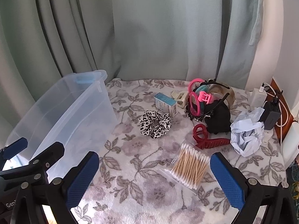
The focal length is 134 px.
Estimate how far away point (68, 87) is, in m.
0.372
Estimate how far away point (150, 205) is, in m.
0.217
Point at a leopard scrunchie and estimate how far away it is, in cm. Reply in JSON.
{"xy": [155, 124], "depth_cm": 33.4}
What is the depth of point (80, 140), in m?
0.256
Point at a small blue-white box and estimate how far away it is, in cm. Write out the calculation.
Pixel: (165, 104)
Edges: (153, 97), (177, 111)
Span in the image = sqrt((177 - 153)^2 + (111 - 97)^2) = 28 px
Physical span ≈ 7.8 cm
Depth = focal length * physical span / span in the image = 134 * 7.8 / 28 = 37.3 cm
